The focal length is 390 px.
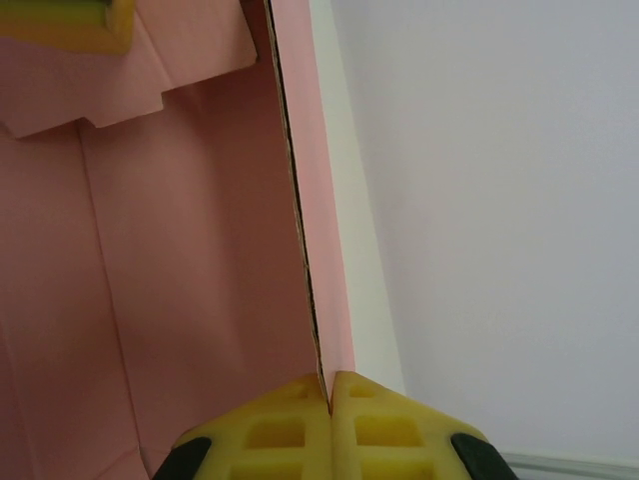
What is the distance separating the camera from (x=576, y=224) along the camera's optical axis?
42.8 cm

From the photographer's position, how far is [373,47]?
0.45 m

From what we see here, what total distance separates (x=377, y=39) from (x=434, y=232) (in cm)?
24.0

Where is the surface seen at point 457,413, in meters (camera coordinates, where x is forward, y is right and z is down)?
(0.556, 0.195, 0.249)

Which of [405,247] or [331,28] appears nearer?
[331,28]

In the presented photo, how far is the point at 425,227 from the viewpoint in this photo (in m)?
0.50

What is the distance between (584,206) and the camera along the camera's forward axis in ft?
1.38

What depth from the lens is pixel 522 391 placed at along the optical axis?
1.669 feet

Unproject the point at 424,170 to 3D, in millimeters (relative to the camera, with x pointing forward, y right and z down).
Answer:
(478, 126, -85)

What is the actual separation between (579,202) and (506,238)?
8.3cm

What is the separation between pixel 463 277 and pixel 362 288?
145mm

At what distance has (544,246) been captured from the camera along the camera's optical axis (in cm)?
44.8

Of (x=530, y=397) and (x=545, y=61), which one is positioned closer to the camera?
(x=545, y=61)

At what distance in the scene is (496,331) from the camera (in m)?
0.50

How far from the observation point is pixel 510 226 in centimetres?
45.7

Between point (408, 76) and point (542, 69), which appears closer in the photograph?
point (542, 69)

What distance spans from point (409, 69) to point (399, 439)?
1.480 ft
